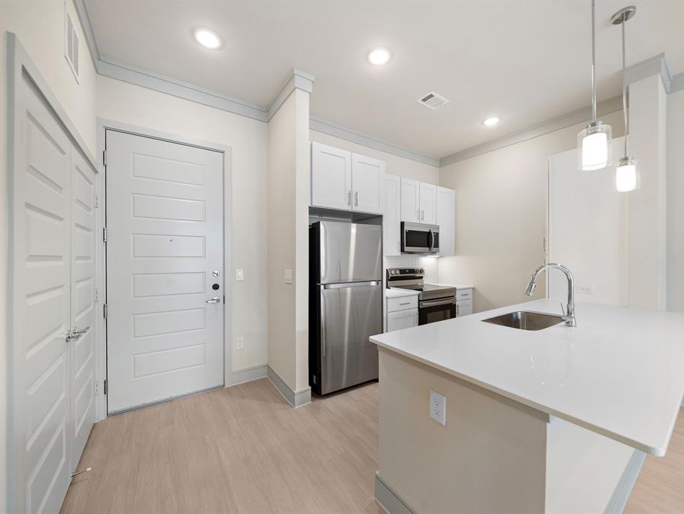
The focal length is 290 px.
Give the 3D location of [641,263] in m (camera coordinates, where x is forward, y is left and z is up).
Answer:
(2.35, -2.52, -0.05)

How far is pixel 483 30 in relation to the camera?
2039 mm

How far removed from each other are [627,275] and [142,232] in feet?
13.7

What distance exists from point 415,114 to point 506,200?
5.59 ft

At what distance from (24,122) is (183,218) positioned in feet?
5.36

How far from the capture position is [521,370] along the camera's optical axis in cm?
103

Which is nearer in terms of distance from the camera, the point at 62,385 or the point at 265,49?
the point at 62,385

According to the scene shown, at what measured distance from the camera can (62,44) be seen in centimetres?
159

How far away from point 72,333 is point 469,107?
3.79 metres

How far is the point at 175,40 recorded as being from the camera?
221cm

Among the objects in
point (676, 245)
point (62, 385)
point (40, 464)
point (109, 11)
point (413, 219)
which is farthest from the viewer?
point (413, 219)

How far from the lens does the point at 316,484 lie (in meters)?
1.67

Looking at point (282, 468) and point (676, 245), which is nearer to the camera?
point (282, 468)

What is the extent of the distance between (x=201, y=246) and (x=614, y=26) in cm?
366

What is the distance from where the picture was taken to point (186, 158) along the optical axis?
2.75 metres

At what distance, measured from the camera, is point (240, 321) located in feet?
9.90

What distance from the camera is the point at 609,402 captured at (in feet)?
2.57

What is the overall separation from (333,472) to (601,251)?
282cm

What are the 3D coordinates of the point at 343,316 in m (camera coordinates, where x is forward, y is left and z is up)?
(2.85, -0.02, -0.57)

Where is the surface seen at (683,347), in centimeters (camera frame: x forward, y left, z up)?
(125, -153, -40)

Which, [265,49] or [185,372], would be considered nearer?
[265,49]

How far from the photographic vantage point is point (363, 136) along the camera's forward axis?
3874mm

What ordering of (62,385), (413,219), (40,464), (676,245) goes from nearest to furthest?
(40,464) → (62,385) → (676,245) → (413,219)
